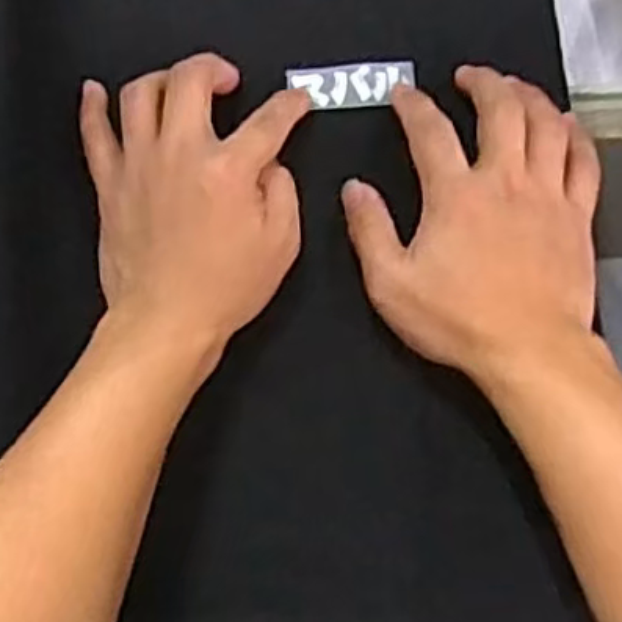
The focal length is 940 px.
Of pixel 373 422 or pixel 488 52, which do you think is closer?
pixel 373 422

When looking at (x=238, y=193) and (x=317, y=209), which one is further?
(x=317, y=209)

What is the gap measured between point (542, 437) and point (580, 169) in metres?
0.149

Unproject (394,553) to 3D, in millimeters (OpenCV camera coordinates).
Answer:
(40, 121, 473)

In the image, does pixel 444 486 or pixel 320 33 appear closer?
pixel 444 486

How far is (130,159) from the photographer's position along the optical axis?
45.6 centimetres

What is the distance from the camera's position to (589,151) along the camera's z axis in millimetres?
498

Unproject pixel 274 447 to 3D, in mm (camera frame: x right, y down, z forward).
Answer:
(-19, 68, 471)

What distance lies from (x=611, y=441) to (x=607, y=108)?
1.030 ft

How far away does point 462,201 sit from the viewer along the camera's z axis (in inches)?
18.00

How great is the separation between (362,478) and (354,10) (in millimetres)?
257

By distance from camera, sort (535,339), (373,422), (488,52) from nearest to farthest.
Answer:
1. (535,339)
2. (373,422)
3. (488,52)

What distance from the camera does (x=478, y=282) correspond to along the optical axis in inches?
17.49

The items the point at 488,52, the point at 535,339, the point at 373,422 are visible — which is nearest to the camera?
the point at 535,339

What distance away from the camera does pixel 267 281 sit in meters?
0.455

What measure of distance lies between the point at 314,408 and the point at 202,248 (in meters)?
0.102

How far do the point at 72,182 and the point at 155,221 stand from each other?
7.4cm

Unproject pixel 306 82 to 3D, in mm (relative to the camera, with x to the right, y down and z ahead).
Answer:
(-4, -124, 513)

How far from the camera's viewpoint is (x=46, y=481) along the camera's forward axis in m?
0.360

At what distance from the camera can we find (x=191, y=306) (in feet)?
1.398

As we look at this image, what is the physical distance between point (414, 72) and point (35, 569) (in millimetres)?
328

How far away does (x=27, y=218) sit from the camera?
48.7 centimetres

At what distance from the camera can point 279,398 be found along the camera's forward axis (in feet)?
1.551
